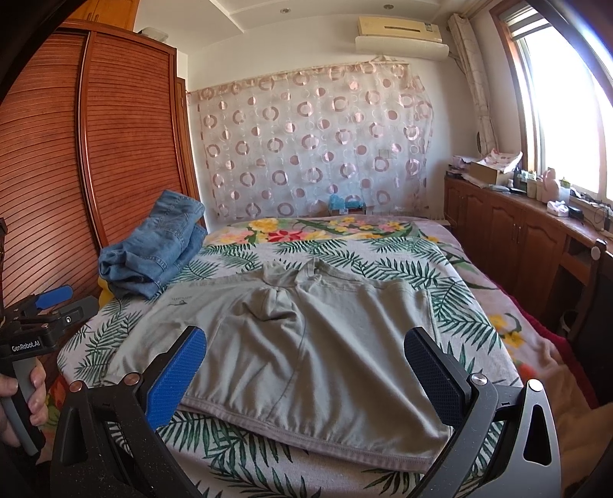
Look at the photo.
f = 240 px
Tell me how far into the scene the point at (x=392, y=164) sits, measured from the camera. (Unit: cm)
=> approx. 193.4 centimetres
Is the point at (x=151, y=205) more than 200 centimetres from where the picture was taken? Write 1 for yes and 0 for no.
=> 0
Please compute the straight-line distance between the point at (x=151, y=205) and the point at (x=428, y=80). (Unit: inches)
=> approx. 97.2 inches
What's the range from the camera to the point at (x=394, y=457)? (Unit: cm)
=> approx. 10.2 centimetres
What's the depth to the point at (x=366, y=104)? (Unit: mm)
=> approx. 1743 millimetres
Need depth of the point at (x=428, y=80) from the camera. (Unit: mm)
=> approx. 1525 millimetres
